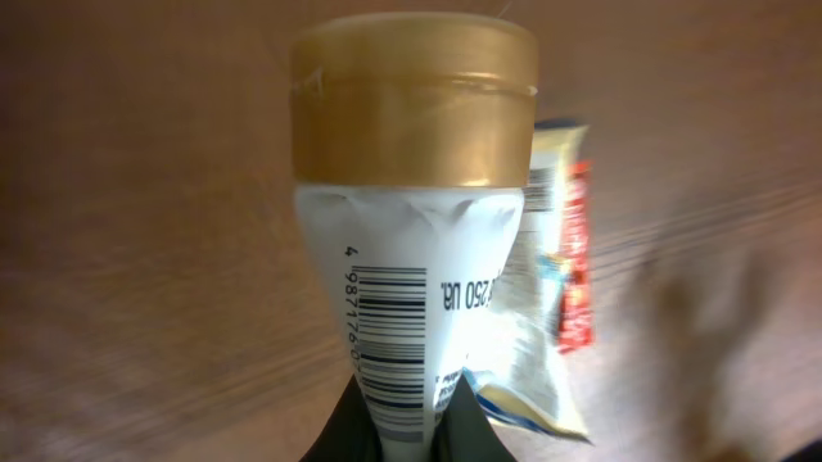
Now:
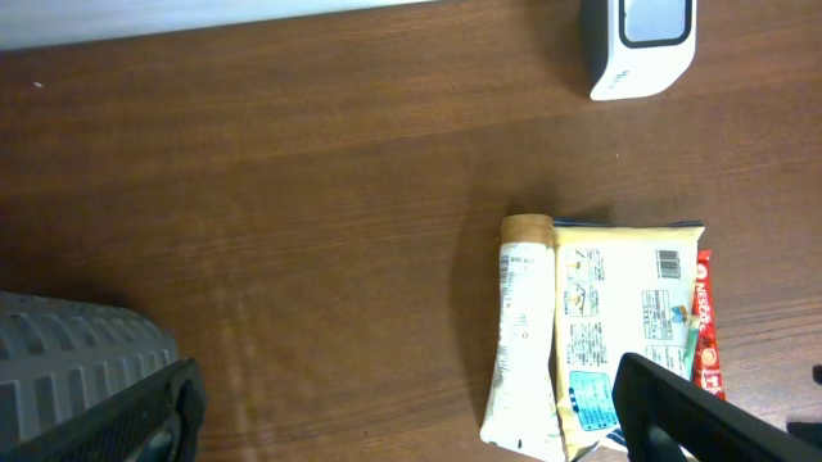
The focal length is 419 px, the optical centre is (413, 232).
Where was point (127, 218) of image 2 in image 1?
out of view
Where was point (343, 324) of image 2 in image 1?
[45, 309]
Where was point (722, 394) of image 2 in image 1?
[589, 331]
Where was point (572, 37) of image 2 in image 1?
out of view
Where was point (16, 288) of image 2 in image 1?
out of view
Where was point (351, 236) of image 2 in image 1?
[28, 159]
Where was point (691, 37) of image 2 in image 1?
out of view
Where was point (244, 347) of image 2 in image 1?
out of view
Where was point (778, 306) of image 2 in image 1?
[658, 222]
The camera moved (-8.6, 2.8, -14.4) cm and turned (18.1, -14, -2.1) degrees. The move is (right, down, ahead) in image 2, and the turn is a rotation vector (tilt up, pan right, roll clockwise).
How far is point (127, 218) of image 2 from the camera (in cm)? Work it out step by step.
Match in image 1: out of view, so can't triangulate
Depth by eye ~ 39.9 cm
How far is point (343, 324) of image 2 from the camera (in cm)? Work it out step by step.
Match in image 1: (45, 309)
Lens distortion: small
With the camera's turn undone = (45, 309) rotated by (-18.1, 14, 2.1) degrees = (167, 422)
Disparity in x = 167 - 343 = -176 px
Pixels from centre = 167 - 413 = -246 px
Depth = (focal length * move right - pixels from centre * move ahead) / disparity = (419 * (-8.6) - (-246) * (-14.4)) / (-176) = (-3603.4 - 3542.4) / (-176) = -7145.8 / (-176) = 40.6 cm
